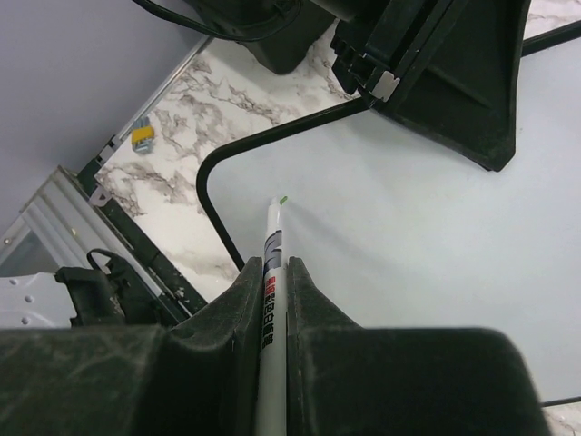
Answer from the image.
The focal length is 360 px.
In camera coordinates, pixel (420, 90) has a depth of 15 cm.
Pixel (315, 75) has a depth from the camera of 46 cm.
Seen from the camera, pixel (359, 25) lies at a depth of 14 cm.
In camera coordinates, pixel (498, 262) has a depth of 21 cm.
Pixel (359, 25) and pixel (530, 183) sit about 12 cm from each other.
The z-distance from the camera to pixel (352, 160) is 18 cm.
